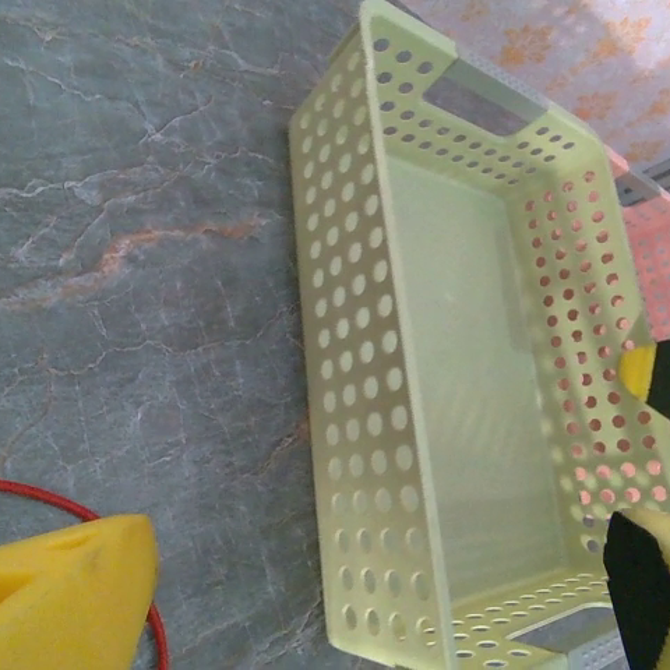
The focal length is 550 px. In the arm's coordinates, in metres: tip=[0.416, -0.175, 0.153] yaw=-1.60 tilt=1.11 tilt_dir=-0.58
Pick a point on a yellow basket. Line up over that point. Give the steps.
Yellow basket: pixel (351, 349)
Where the gripper would land: (86, 557)
Error right in the picture: about 0.073 m
Error up in the picture: about 0.081 m
Picture right, in the arm's axes = (cos(yaw), sin(yaw)) = (cos(-1.60), sin(-1.60)) = (-0.029, -1.000)
Picture up, in the arm's axes = (-sin(yaw), cos(yaw)) = (1.000, -0.029)
Move = error right * picture right + error up * picture up = 0.073 * (-0.029, -1.000) + 0.081 * (1.000, -0.029) = (0.079, -0.075) m
Target = tip + move = (0.416, -0.175) + (0.079, -0.075) = (0.495, -0.250) m
Distance to move = sqrt(0.079^2 + (-0.075)^2) = 0.109 m
Lined up before the move (within 0.02 m)? 0.109 >= 0.02, so no
